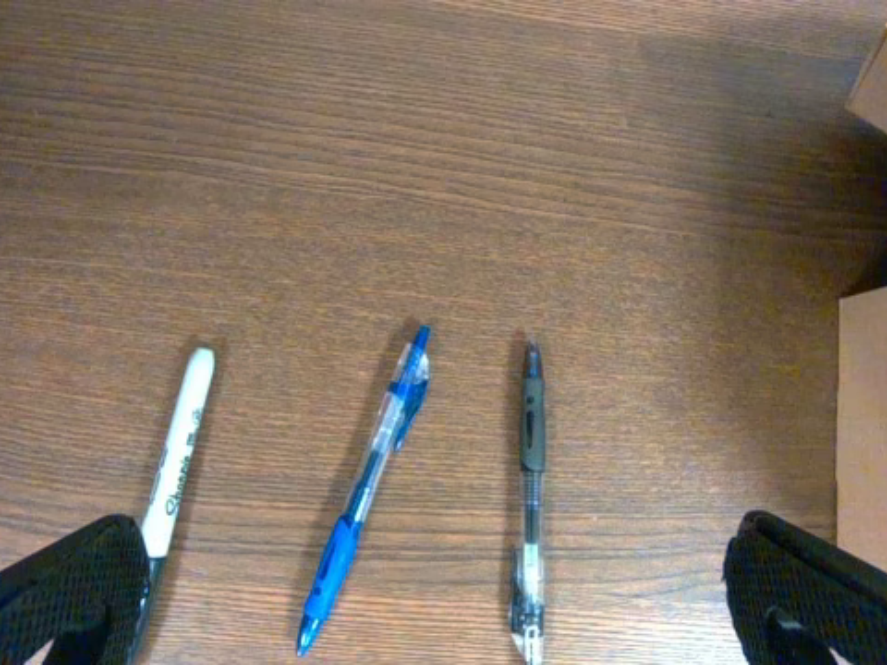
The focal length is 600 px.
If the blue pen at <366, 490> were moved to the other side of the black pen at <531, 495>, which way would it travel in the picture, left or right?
right

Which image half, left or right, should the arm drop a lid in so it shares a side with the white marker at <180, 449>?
left

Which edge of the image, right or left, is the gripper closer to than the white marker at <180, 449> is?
right

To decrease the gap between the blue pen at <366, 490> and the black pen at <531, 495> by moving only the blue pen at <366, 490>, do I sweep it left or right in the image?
right

